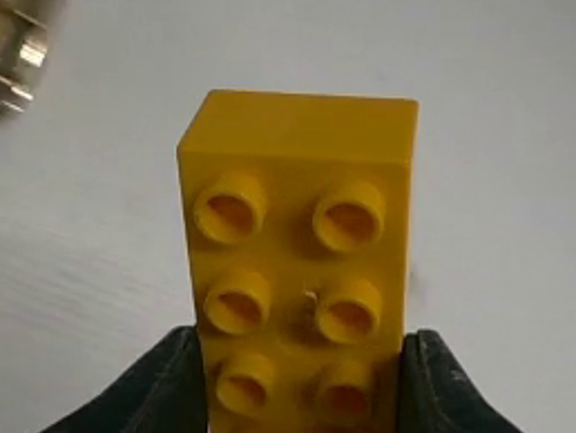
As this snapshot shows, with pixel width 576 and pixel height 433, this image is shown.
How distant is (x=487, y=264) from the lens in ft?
1.288

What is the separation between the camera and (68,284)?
27.5cm

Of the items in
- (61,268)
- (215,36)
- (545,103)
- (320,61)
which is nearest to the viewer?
(61,268)

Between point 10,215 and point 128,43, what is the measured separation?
66 millimetres

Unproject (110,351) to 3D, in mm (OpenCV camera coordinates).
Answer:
(-57, 44, 285)

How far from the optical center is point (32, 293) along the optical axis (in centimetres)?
26.8

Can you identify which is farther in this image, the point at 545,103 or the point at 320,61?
the point at 545,103

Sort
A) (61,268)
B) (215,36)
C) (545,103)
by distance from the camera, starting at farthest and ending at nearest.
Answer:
(545,103) → (215,36) → (61,268)

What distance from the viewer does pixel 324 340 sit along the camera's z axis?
0.129 metres

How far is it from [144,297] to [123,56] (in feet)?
0.257

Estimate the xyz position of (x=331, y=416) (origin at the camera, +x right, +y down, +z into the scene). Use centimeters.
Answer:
(0.7, 3.1, 13.4)

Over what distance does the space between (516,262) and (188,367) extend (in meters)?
0.301

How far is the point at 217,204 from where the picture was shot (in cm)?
12.0

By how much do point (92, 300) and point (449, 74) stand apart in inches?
7.05

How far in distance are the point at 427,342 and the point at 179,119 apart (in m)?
0.178

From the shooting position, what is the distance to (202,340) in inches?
5.22

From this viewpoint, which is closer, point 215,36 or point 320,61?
point 215,36

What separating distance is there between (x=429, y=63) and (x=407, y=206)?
0.832 ft

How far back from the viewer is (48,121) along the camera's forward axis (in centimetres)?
26.7

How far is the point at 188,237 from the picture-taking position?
0.405 ft

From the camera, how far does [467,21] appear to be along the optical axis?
371 millimetres

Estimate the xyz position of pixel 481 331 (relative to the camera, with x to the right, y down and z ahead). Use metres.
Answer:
(0.089, 0.053, 0.395)

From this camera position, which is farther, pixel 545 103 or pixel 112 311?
pixel 545 103
